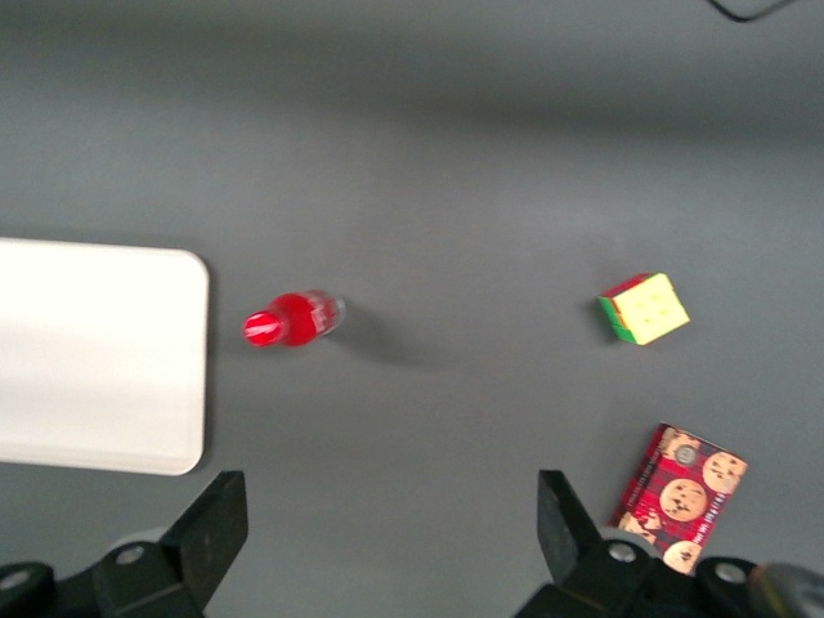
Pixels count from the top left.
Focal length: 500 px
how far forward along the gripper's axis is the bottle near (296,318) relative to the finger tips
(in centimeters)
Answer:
29.0cm.
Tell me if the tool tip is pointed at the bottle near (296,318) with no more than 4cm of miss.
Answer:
No.
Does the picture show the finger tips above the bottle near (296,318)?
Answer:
No.
